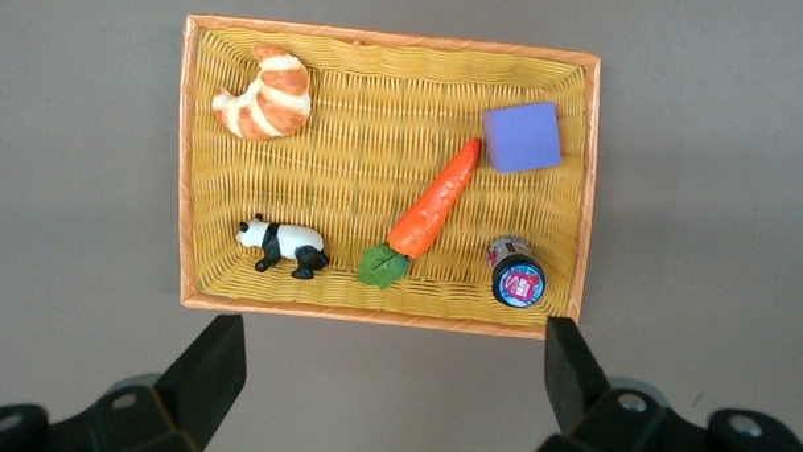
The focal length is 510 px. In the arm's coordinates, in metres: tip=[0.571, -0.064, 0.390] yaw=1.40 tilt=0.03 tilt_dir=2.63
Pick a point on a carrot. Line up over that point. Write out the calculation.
Carrot: at (433, 210)
Where the gripper would land: (414, 190)
Gap right in the picture ≈ 0.019 m
Gap up in the picture ≈ -0.017 m
Picture right, in the arm's axes = (cos(yaw), sin(yaw)) = (cos(1.40), sin(1.40)) = (0.170, 0.985)
Picture up, in the arm's axes = (-sin(yaw), cos(yaw)) = (-0.985, 0.170)
Move = gap right * picture right + gap up * picture up = 0.019 * (0.170, 0.985) + (-0.017) * (-0.985, 0.170) = (0.020, 0.016) m
New position = tip + move = (0.571, -0.064) + (0.020, 0.016) = (0.591, -0.048) m
Distance to move = sqrt(0.020^2 + 0.016^2) = 0.026 m
Lined up already (within 0.02 m)? 0.026 >= 0.02, so no
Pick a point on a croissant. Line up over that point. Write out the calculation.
Croissant: at (267, 94)
Where the gripper would land: (414, 190)
Gap right in the picture ≈ -0.139 m
Gap up in the picture ≈ 0.103 m
Picture right, in the arm's axes = (cos(yaw), sin(yaw)) = (cos(1.40), sin(1.40)) = (0.170, 0.985)
Picture up, in the arm's axes = (-sin(yaw), cos(yaw)) = (-0.985, 0.170)
Move = gap right * picture right + gap up * picture up = -0.139 * (0.170, 0.985) + 0.103 * (-0.985, 0.170) = (-0.125, -0.119) m
New position = tip + move = (0.571, -0.064) + (-0.125, -0.119) = (0.446, -0.183) m
Distance to move = sqrt((-0.125)^2 + (-0.119)^2) = 0.173 m
Lined up already (within 0.02 m)? 0.173 >= 0.02, so no
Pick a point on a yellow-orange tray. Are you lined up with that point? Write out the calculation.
Yellow-orange tray: at (395, 315)
Where the gripper would land: (414, 190)
Gap right in the picture ≈ -0.021 m
Gap up in the picture ≈ -0.115 m
Picture right, in the arm's axes = (cos(yaw), sin(yaw)) = (cos(1.40), sin(1.40)) = (0.170, 0.985)
Picture up, in the arm's axes = (-sin(yaw), cos(yaw)) = (-0.985, 0.170)
Move = gap right * picture right + gap up * picture up = -0.021 * (0.170, 0.985) + (-0.115) * (-0.985, 0.170) = (0.110, -0.040) m
New position = tip + move = (0.571, -0.064) + (0.110, -0.040) = (0.681, -0.104) m
Distance to move = sqrt(0.110^2 + (-0.040)^2) = 0.117 m
Lined up (within 0.02 m)? 0.117 >= 0.02, so no
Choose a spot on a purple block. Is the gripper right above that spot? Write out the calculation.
Purple block: at (519, 136)
Where the gripper would land: (414, 190)
Gap right in the picture ≈ 0.101 m
Gap up in the picture ≈ 0.057 m
Picture right, in the arm's axes = (cos(yaw), sin(yaw)) = (cos(1.40), sin(1.40)) = (0.170, 0.985)
Picture up, in the arm's axes = (-sin(yaw), cos(yaw)) = (-0.985, 0.170)
Move = gap right * picture right + gap up * picture up = 0.101 * (0.170, 0.985) + 0.057 * (-0.985, 0.170) = (-0.039, 0.109) m
New position = tip + move = (0.571, -0.064) + (-0.039, 0.109) = (0.532, 0.045) m
Distance to move = sqrt((-0.039)^2 + 0.109^2) = 0.116 m
Lined up (within 0.02 m)? 0.116 >= 0.02, so no
